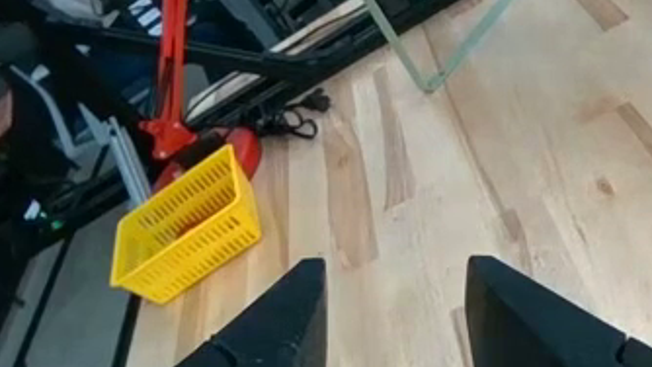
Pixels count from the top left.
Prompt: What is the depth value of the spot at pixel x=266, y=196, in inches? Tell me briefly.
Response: From where the picture was taken, the spot at pixel x=266, y=196 is about 26.6 inches away.

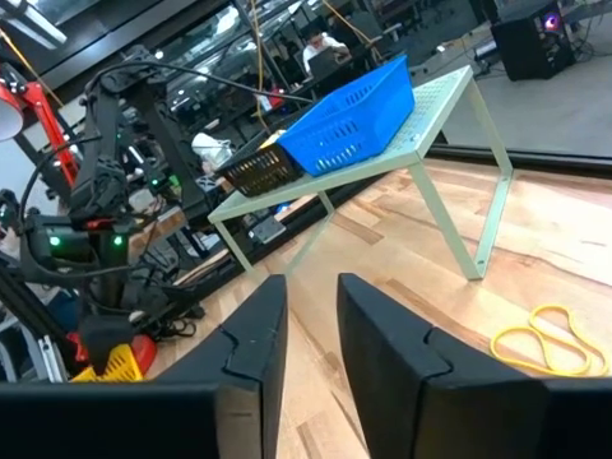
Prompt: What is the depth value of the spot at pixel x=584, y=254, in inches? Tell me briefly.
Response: From where the picture was taken, the spot at pixel x=584, y=254 is about 15.1 inches away.

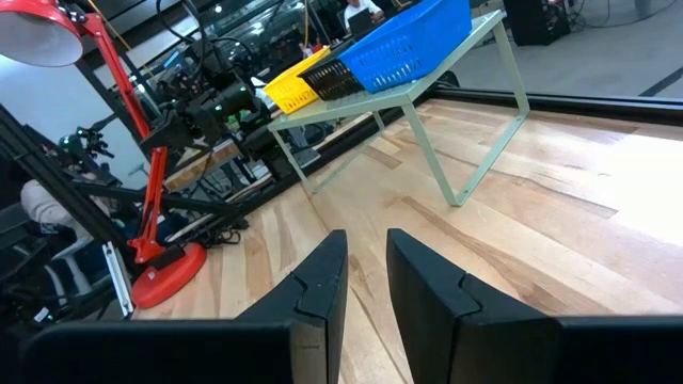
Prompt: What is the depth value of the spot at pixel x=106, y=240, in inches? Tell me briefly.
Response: From where the picture was taken, the spot at pixel x=106, y=240 is about 26.3 inches away.

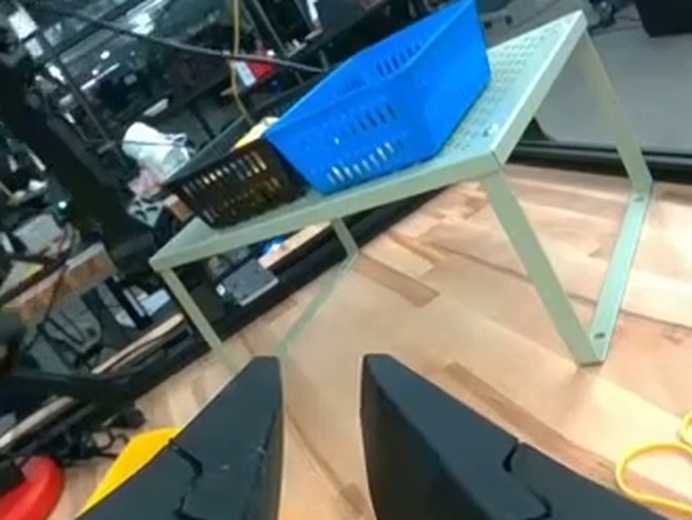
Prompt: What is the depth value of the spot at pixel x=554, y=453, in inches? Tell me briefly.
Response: From where the picture was taken, the spot at pixel x=554, y=453 is about 15.3 inches away.

